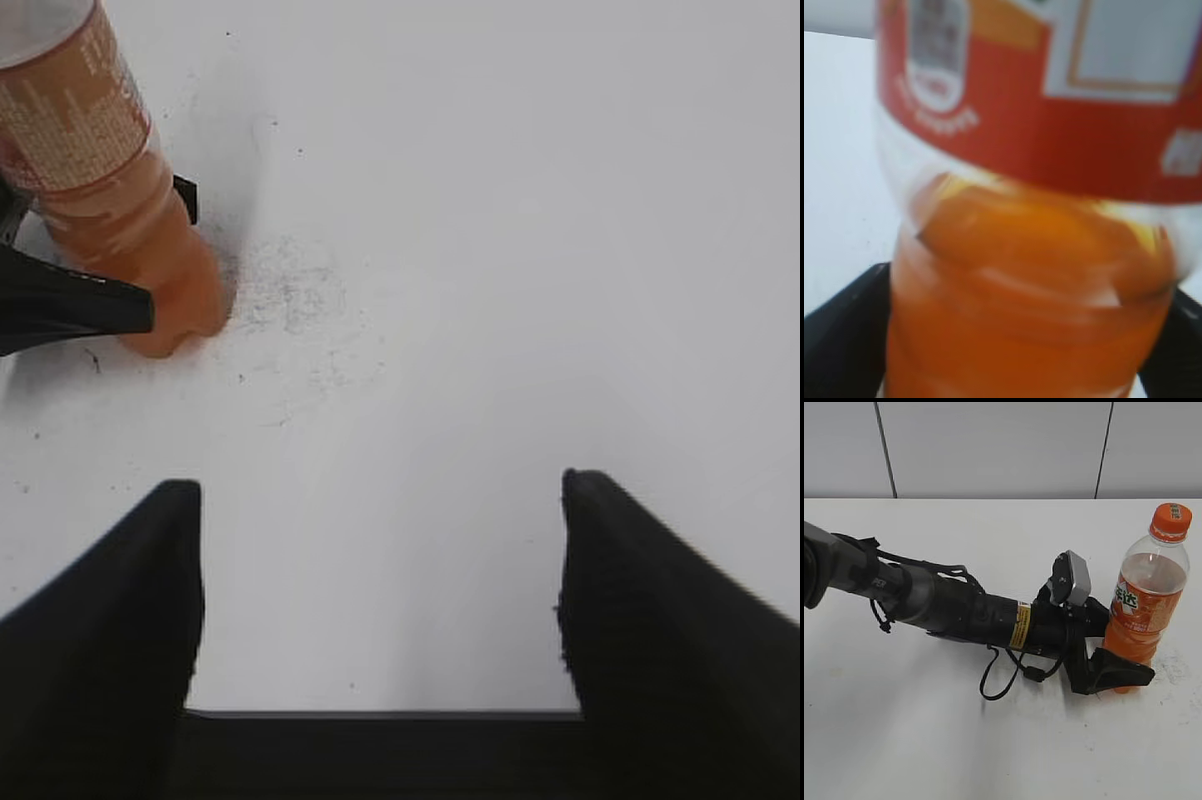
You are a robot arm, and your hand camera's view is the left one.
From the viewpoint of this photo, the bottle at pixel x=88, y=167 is twenty-nine centimetres away.
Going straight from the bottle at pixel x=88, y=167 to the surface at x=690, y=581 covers twenty-six centimetres.
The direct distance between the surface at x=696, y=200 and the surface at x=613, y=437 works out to fourteen centimetres.
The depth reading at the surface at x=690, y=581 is nine centimetres.
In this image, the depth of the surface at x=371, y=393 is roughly thirty-seven centimetres.
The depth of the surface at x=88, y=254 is thirty-two centimetres.
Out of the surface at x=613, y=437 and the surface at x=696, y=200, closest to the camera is the surface at x=613, y=437.
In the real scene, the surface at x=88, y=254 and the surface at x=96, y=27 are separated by nine centimetres, point to point.
